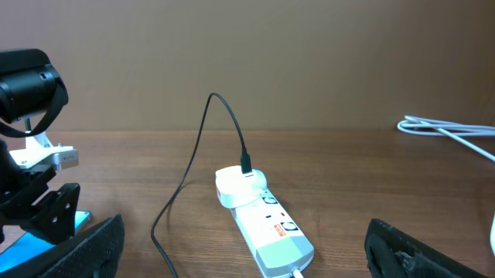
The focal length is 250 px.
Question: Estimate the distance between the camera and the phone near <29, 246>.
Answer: 32.1 cm

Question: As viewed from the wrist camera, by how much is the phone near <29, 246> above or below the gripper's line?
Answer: 19.0 cm down

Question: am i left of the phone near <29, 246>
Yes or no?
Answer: no

